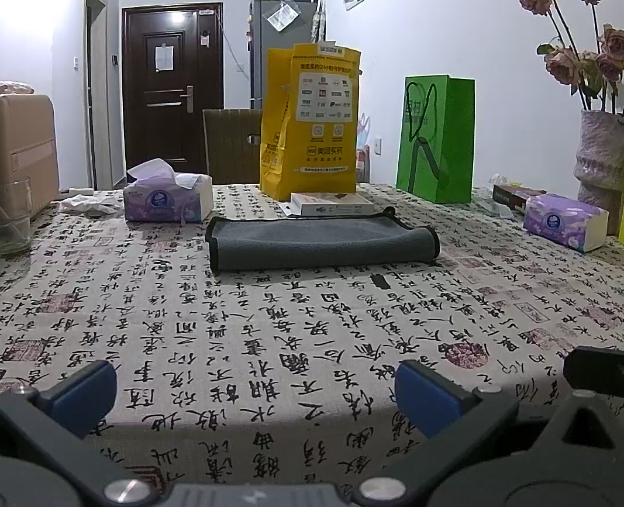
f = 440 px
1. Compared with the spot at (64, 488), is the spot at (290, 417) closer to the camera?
no
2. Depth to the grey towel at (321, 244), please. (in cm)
about 51.9 cm
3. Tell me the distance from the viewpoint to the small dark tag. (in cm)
about 49.4 cm
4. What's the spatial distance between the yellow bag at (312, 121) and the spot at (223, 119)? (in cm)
about 78.9 cm
